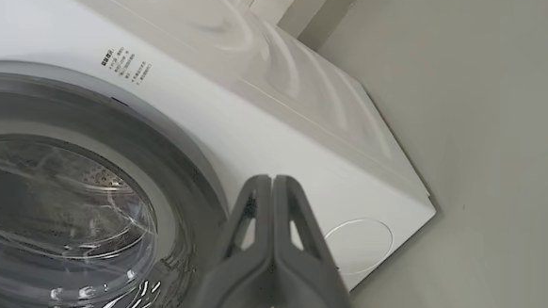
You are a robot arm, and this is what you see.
- From the camera's point of view, is pixel <137, 8> more than 47 inches away?
- No.
- Checking: how far is pixel <475, 21> from my camera right now in inches? Tell me briefly.
- The depth is 29.9 inches.
- Pixel <24, 160> or pixel <408, 211>, which one's closer? Tell me briefly.
- Pixel <24, 160>.
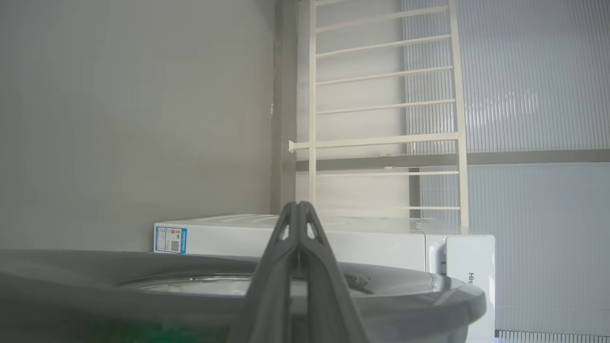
- From the camera's point of view, is pixel <150, 146> more than 50 inches away?
- No.
- Checking: how far is pixel <49, 216> from my camera right now in inches? Tell me briefly.
- The depth is 16.0 inches.
- Pixel <195, 109> or pixel <114, 23>, which one's closer? Tell me briefly.
- Pixel <114, 23>.
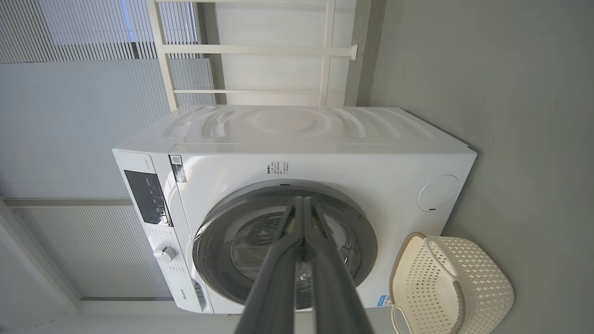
- From the camera's point of view, is pixel <147, 256> more than 51 inches away?
- Yes.
- Checking: how far is pixel <240, 34> from my camera right now in inches? Tell me briefly.
- The depth is 42.4 inches.
- Pixel <341, 32> or pixel <258, 202>, which one's closer? Tell me briefly.
- Pixel <258, 202>.
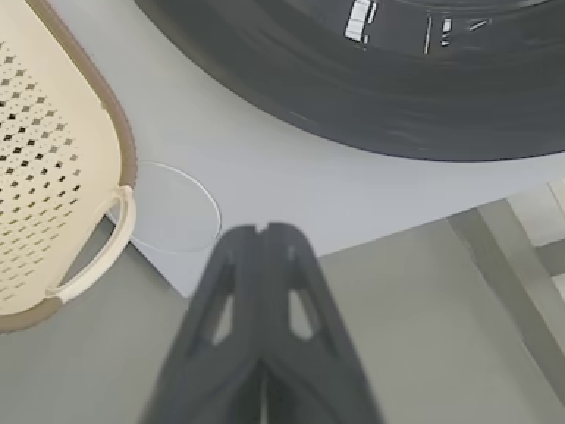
- From the camera's point of view, is pixel <148, 19> more than 10 inches away?
- Yes.
- Checking: how far is pixel <414, 405> from my camera right now in inches? Tell me briefly.
- The depth is 43.4 inches.
